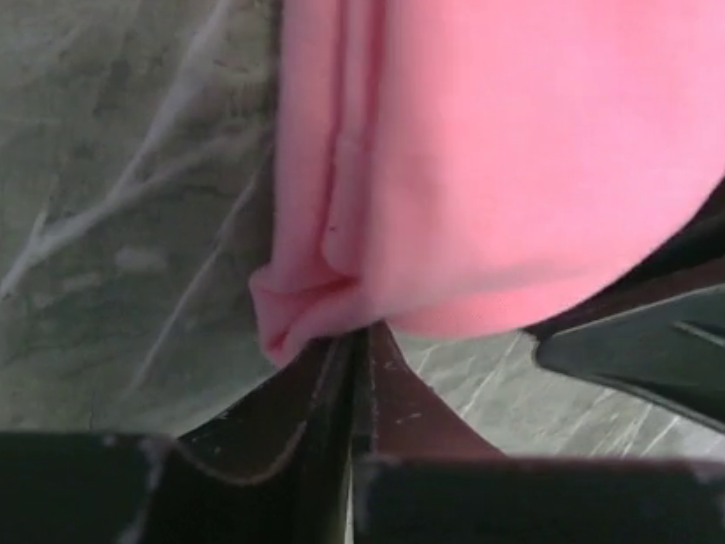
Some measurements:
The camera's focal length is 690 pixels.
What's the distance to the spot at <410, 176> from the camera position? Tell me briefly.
About 4.4 inches from the camera.
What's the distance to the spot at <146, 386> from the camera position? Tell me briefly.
About 5.3 inches from the camera.
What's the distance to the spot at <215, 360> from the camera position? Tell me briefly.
About 5.5 inches from the camera.
